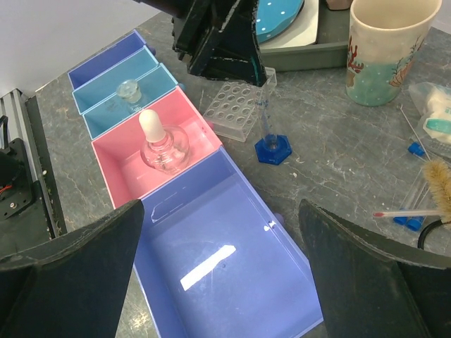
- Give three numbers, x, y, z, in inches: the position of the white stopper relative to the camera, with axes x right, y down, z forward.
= (-3.9, -2.6, 14.5)
